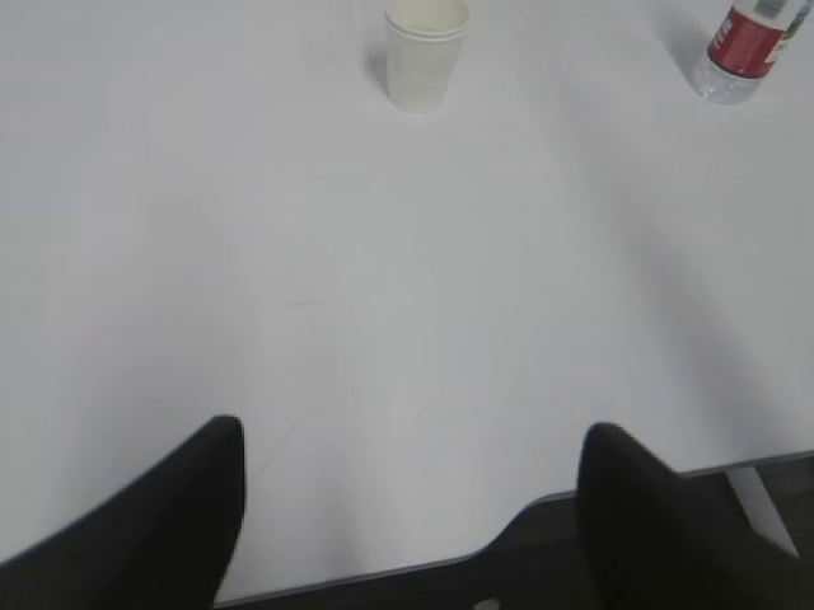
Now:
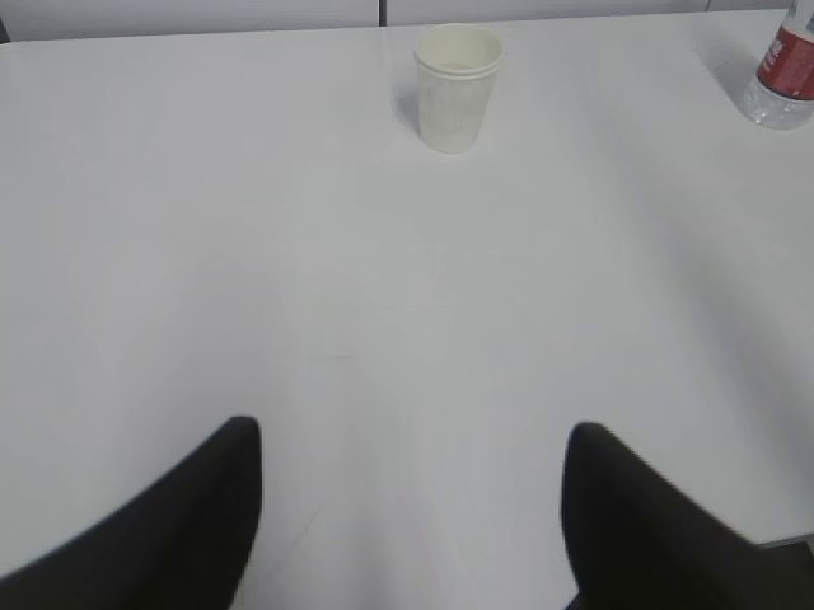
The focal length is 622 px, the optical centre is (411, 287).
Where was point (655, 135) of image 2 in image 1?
[610, 105]
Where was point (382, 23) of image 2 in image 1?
out of view
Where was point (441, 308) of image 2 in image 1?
[405, 261]
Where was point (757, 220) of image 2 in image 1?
[698, 189]
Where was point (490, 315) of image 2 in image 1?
[450, 269]
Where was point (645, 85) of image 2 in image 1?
[604, 56]
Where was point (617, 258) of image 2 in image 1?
[569, 220]
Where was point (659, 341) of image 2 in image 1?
[603, 296]
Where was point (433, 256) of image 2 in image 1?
[398, 212]
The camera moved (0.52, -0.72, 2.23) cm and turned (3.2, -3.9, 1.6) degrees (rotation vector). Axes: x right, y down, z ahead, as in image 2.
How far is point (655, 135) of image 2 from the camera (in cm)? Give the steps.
Match in image 1: (610, 105)
Lens distortion: small
Corrected for the turn = (610, 105) rotated by (-3.2, 3.9, -1.6) degrees = (650, 132)
Disparity in x = 650 − 655 = -5 px, too small to triangulate
Depth by eye ≈ 52.0 cm
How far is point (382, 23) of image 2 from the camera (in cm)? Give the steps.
Match in image 1: out of view, so can't triangulate
Depth by eye ≈ 65.8 cm
